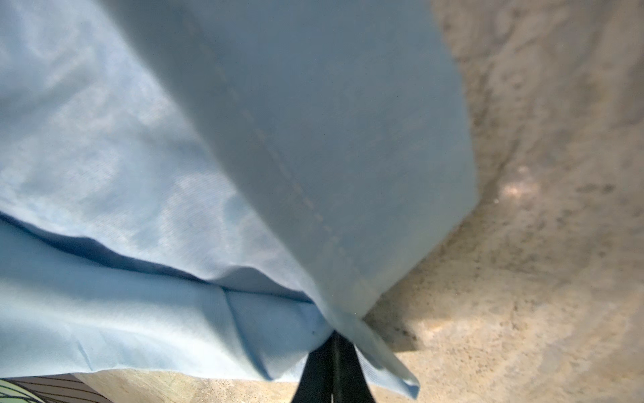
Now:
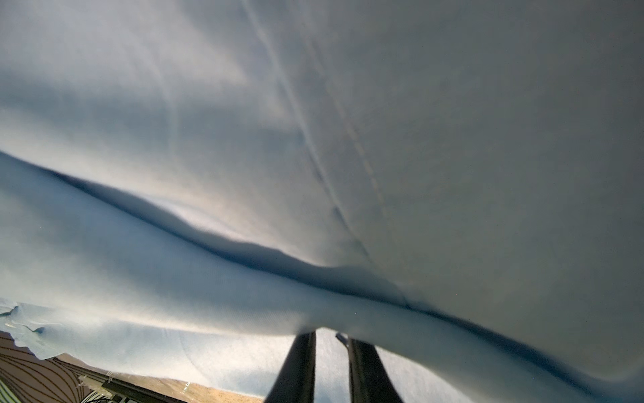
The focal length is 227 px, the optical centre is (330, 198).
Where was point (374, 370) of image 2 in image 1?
on the gripper
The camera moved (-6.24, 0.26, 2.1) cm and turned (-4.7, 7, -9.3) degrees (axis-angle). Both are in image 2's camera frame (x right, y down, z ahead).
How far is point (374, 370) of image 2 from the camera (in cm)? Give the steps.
Match in image 1: it moves with the camera, so can't triangulate
Depth by eye ~ 6.5 cm
